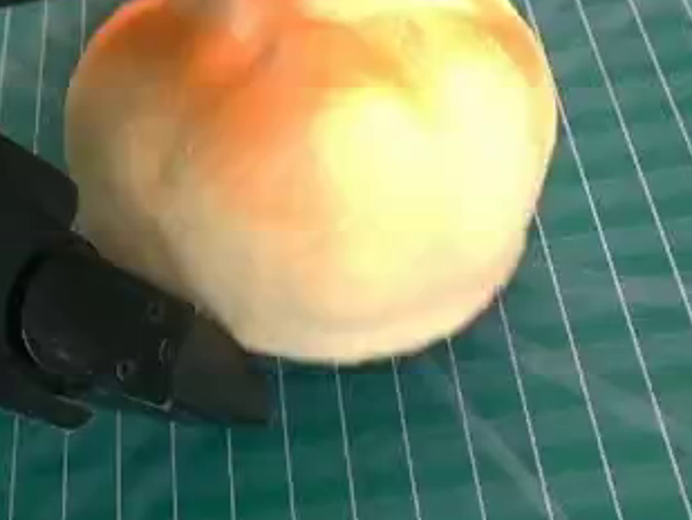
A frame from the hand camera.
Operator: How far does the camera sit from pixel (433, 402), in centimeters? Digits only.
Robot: 15.2
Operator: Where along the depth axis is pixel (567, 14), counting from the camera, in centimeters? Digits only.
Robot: 18.1
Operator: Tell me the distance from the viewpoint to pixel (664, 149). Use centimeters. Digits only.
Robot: 16.6
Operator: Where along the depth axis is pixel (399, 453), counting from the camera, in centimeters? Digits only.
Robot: 14.9
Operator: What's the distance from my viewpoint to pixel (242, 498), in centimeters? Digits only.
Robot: 14.9
